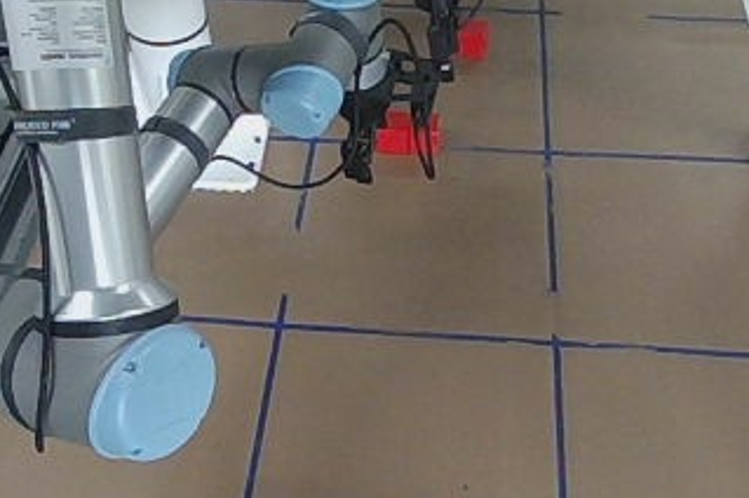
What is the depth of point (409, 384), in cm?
119.6
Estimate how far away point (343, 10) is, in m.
0.905
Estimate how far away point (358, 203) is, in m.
1.398
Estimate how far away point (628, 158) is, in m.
1.461
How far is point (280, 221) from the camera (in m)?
1.373
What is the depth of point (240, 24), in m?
1.670
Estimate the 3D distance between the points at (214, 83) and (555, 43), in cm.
91.2
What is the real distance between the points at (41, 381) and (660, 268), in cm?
93.6
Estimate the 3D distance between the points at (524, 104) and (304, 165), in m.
0.412
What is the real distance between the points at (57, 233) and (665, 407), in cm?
82.5
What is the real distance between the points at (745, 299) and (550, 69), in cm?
58.7
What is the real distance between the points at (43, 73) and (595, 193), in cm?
97.4
